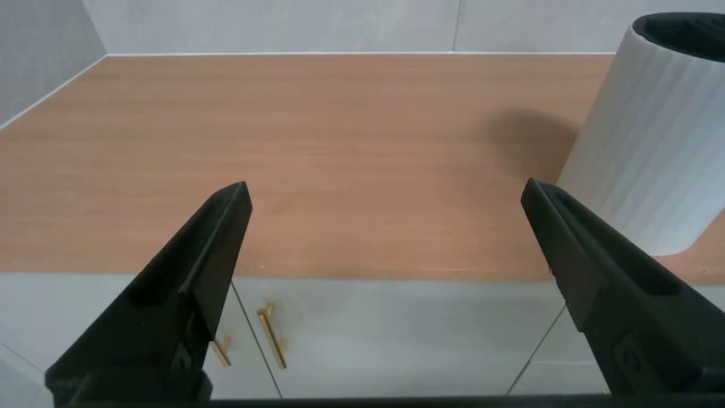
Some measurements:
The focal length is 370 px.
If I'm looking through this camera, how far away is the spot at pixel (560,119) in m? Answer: 0.585 meters.
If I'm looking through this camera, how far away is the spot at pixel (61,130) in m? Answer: 0.587 meters.
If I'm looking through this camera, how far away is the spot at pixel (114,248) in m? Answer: 0.399 meters.
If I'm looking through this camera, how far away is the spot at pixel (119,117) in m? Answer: 0.613 meters.
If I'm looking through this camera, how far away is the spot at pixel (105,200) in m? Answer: 0.459 meters.
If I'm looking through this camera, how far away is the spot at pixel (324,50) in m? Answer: 0.808 meters.
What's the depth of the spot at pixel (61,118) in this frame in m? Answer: 0.615 meters.
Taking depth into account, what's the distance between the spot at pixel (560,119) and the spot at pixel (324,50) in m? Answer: 0.498 meters.
